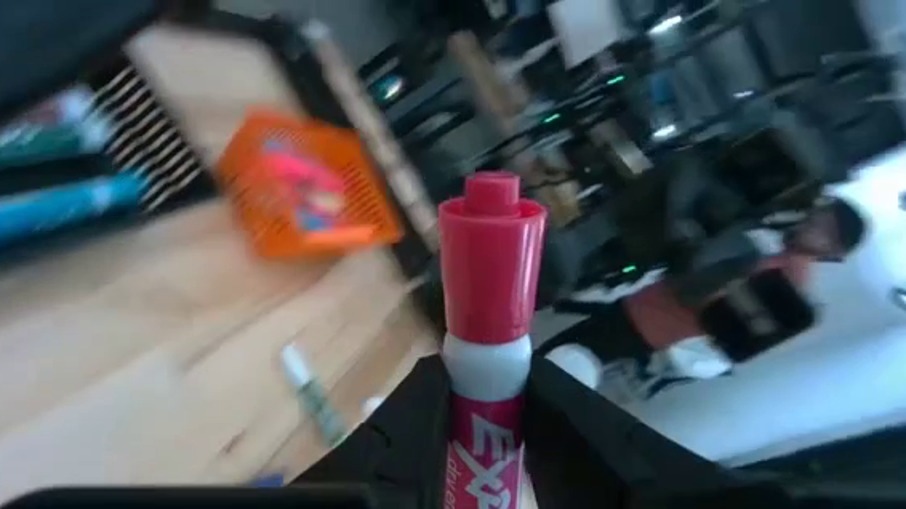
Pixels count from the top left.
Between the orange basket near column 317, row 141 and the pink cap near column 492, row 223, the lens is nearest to the pink cap.
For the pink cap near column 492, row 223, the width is 1.7 centimeters.
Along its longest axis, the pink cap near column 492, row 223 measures 2.9 centimeters.
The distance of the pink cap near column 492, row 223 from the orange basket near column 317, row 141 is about 42.1 centimeters.
